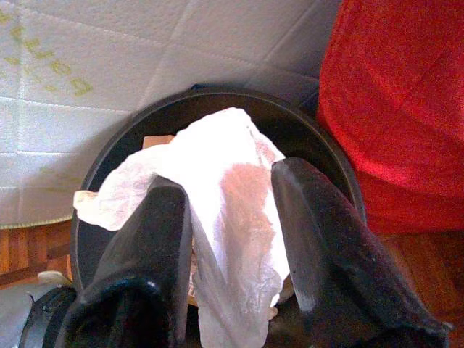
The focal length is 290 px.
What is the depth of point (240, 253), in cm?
10.4
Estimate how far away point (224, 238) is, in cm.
10.2
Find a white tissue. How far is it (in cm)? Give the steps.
Location: (217, 188)
Edges: (146, 149), (281, 289)
Size in pixels = √((281 − 146)² + (289 − 149)²) = 194 px
Real size ≈ 7.0 cm
Depth = focal length × real size / size in pixels = 290 × 7.0 / 194 = 10.5 cm
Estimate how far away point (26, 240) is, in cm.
65.0
